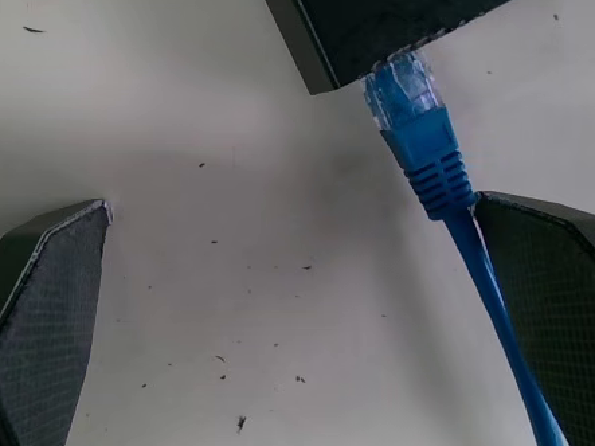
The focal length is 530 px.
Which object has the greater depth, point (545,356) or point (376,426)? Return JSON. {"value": "point (376,426)"}
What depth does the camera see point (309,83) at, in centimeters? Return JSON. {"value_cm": 9.8}
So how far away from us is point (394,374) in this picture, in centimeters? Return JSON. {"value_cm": 12.1}
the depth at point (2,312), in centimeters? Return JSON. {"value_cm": 6.0}
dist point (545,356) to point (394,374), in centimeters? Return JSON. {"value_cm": 4.0}
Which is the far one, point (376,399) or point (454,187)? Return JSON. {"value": "point (376,399)"}
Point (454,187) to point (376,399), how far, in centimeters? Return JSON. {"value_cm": 5.2}
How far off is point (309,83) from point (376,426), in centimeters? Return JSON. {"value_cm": 7.7}
